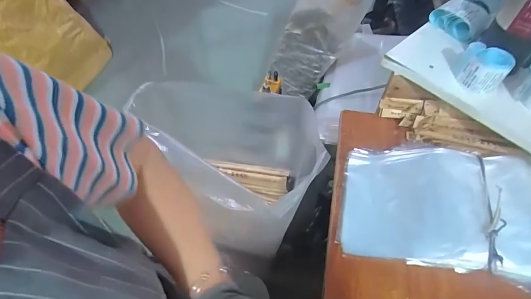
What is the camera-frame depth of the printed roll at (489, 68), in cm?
49.8
